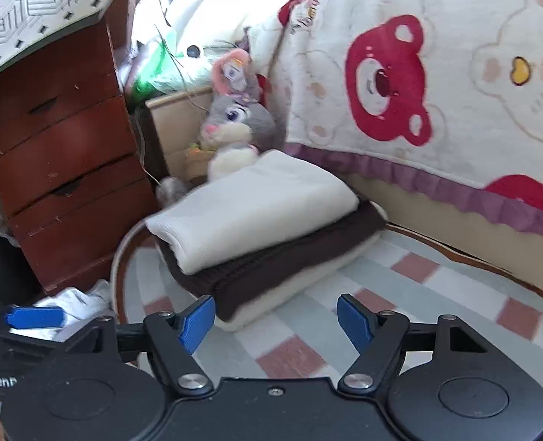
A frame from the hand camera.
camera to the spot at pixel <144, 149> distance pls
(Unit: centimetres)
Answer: The depth is 74.2 centimetres.
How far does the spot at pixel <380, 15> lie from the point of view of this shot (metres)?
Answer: Its depth is about 0.377 metres.
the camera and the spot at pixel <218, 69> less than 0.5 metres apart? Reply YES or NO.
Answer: NO
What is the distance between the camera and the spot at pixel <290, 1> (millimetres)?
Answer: The depth is 591 millimetres.
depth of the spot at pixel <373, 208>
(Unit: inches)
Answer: The camera is 18.3 inches from the spot at pixel <373, 208>.
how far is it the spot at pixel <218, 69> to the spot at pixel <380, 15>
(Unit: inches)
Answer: Close to 18.2 inches.
